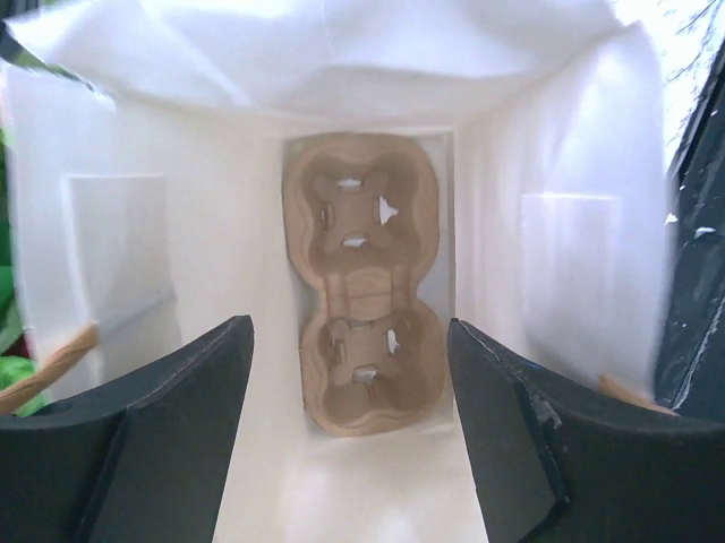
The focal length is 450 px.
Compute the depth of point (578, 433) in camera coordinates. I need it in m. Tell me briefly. The range from the camera to point (578, 433) is 0.065 metres.
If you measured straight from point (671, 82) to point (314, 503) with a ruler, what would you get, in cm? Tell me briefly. Going straight from point (671, 82) to point (314, 503) covers 37.0 centimetres.
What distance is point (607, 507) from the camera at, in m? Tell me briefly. The distance between the lens and point (607, 507) is 0.061 metres.
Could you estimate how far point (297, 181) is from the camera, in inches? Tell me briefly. Along the camera's viewing axis, point (297, 181) is 11.3 inches out.
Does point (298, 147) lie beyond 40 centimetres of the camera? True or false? False
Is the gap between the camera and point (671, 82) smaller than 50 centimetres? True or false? True
